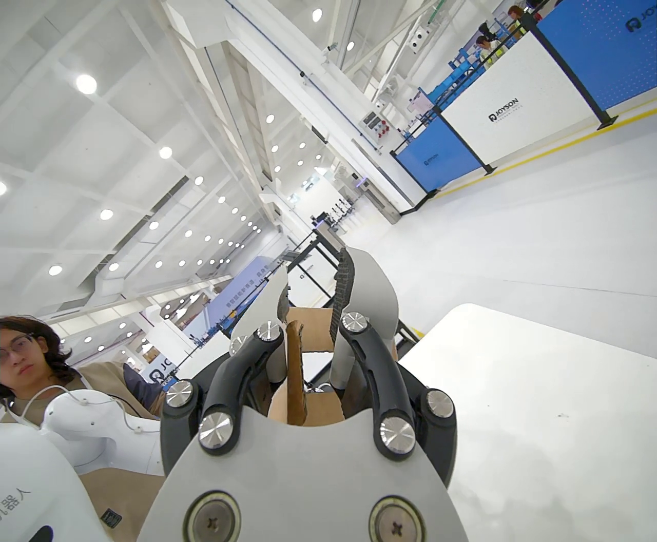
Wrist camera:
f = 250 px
From the viewpoint of this photo, pixel (138, 233) is 15ft away.
The direct distance between pixel (427, 305) and pixel (138, 233) works out to 16ft.
Between pixel (166, 157) and pixel (270, 241), the one lying at greater depth is pixel (270, 241).
The estimated depth of pixel (427, 305) from the camera is 7ft.
